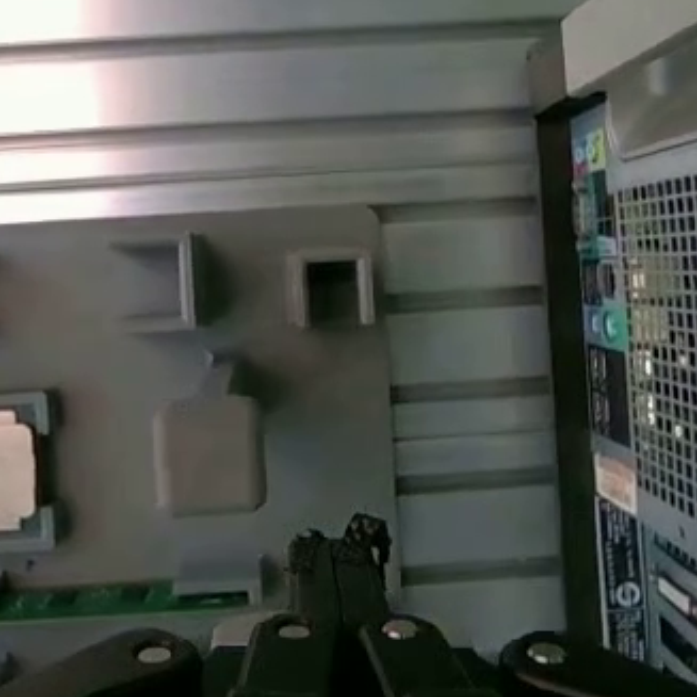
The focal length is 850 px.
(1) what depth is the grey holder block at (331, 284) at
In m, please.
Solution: Close to 0.35 m.
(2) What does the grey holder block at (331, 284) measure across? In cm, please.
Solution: Best guess: 3 cm.
